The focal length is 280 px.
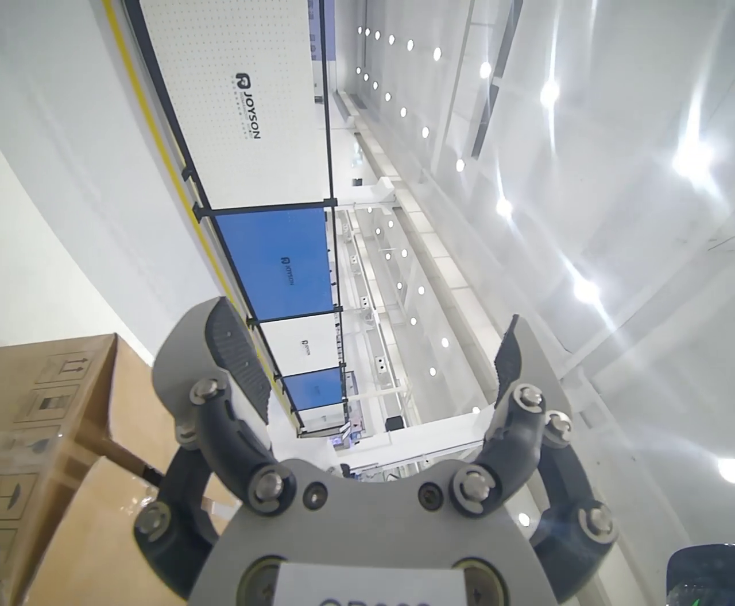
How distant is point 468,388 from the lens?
6357 mm

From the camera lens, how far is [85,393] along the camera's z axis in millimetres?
219

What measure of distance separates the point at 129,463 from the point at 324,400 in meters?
4.90

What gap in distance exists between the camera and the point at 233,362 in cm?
9.4

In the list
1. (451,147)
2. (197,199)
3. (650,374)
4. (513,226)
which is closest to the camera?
(197,199)

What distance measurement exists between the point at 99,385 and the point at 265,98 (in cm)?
214.2

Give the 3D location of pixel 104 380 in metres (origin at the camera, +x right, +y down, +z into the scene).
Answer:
(-0.251, 0.072, 0.238)

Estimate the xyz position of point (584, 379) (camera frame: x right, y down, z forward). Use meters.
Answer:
(3.569, 1.315, 4.536)

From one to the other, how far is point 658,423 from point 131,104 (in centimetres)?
645.3

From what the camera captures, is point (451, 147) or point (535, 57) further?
point (451, 147)

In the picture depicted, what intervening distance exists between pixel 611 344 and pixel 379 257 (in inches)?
241.26

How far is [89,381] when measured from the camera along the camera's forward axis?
225mm

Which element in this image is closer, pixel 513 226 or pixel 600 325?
pixel 600 325

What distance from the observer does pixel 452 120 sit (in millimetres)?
6703

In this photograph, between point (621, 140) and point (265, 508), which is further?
point (621, 140)

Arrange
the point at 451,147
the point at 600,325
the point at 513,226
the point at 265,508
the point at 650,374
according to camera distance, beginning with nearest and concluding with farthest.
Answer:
the point at 265,508 → the point at 650,374 → the point at 600,325 → the point at 513,226 → the point at 451,147

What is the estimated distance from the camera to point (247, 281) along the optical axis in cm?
276.8

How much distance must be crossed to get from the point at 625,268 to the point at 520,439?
532.5cm

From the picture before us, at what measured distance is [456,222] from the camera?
7.06 meters

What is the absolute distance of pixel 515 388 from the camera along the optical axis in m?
0.09

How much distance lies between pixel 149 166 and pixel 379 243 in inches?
297.43

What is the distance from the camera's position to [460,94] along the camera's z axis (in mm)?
6277

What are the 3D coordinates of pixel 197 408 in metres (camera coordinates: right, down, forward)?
(-0.049, 0.029, 0.074)
